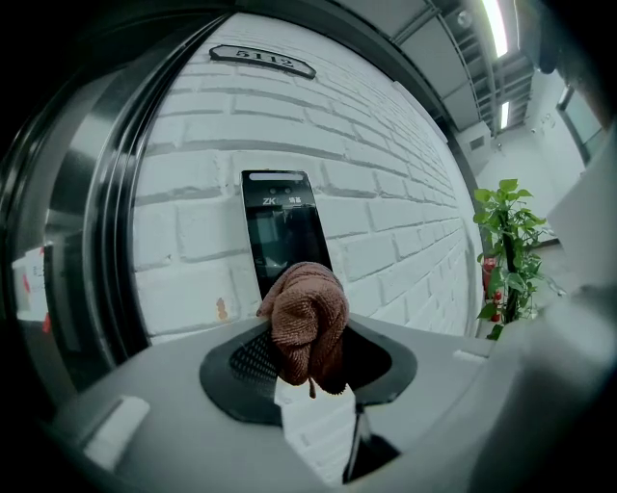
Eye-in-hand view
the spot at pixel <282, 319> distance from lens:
83mm.
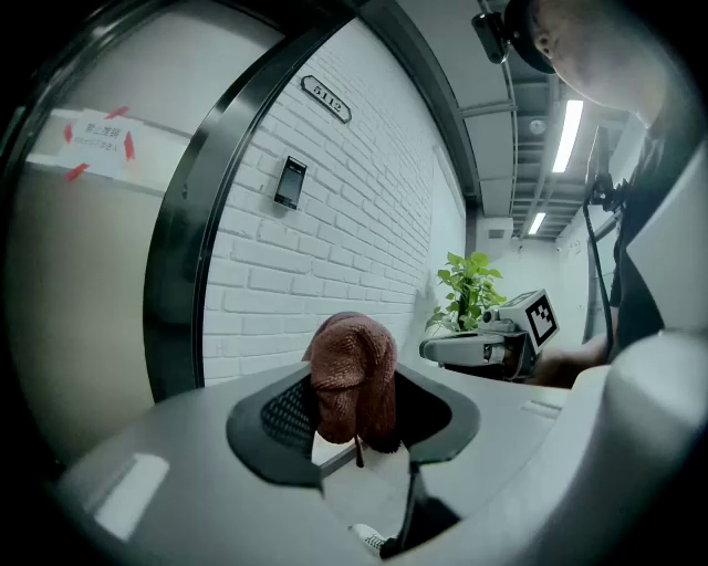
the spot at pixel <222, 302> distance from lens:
349mm.
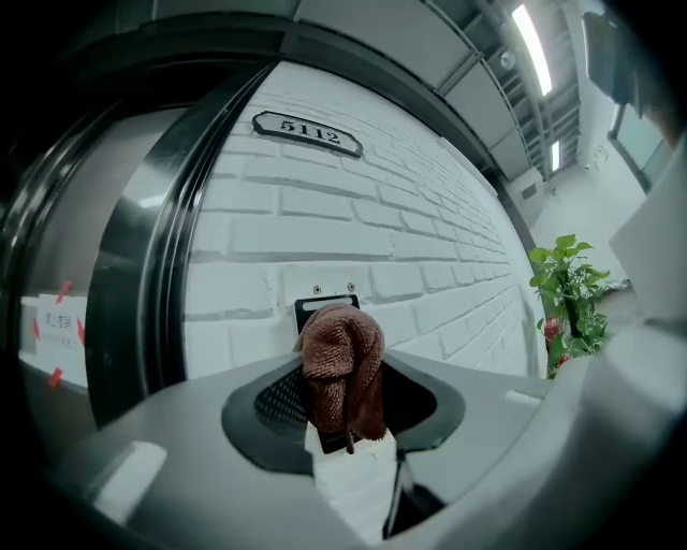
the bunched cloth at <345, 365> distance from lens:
81mm.
